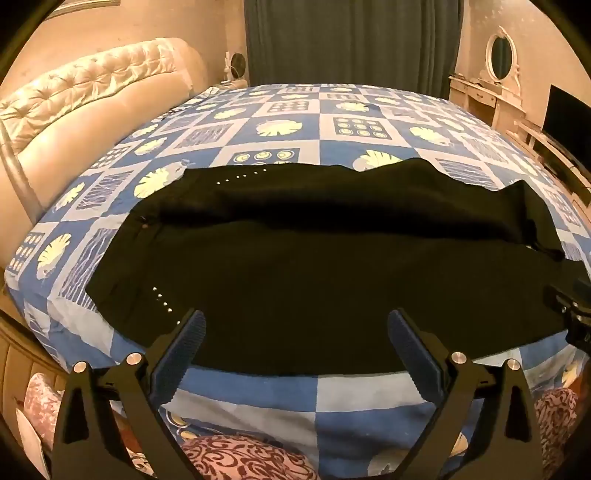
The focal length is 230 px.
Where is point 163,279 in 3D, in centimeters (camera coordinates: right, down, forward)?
(-14.2, 3.6, 21.1)

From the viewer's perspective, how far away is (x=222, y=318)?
18.5cm

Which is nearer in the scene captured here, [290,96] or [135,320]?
[135,320]

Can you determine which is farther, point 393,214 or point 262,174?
point 262,174

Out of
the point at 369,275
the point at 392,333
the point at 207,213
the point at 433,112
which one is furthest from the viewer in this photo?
the point at 433,112

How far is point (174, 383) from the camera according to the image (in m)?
0.068

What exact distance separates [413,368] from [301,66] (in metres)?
3.041

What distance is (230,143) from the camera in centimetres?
49.5

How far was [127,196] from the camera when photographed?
0.378 meters

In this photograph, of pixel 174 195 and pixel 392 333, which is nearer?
pixel 392 333

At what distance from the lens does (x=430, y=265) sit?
0.693ft

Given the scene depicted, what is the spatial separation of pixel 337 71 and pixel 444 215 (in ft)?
9.319

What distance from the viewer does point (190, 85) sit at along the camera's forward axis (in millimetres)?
1122

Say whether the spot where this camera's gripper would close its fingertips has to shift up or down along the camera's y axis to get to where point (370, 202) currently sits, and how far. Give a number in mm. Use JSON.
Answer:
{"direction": "up", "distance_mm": 85}

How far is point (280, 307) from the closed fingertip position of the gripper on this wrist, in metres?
0.066

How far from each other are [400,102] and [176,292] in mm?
1119

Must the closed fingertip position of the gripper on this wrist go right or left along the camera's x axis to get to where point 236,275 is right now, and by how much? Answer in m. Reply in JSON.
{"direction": "left", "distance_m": 0.057}

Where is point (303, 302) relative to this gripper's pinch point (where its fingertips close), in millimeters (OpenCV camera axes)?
(7, 15, 64)

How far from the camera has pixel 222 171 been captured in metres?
0.372

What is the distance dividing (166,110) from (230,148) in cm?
96.8

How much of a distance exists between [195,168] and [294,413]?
0.422 m

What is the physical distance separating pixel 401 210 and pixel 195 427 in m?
0.300

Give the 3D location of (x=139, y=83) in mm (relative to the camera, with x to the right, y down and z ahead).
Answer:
(-835, -874, 743)

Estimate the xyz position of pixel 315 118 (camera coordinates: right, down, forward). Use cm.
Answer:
(5.9, -38.0, 59.2)

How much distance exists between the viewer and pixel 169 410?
13.2 centimetres

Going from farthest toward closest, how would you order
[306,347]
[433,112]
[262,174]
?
[433,112], [262,174], [306,347]

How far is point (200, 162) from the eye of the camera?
43.7 cm
